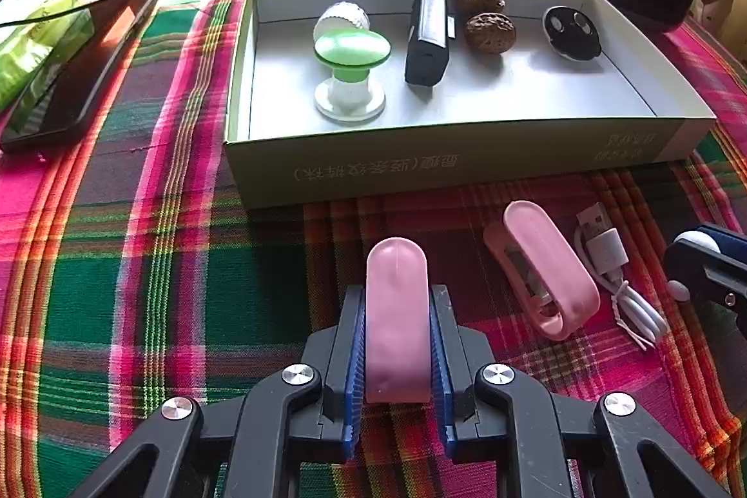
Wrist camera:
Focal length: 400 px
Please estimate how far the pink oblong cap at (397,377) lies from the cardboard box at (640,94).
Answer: 23.4 cm
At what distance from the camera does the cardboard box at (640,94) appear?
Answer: 22.0 cm
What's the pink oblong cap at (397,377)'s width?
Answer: 1.7 cm
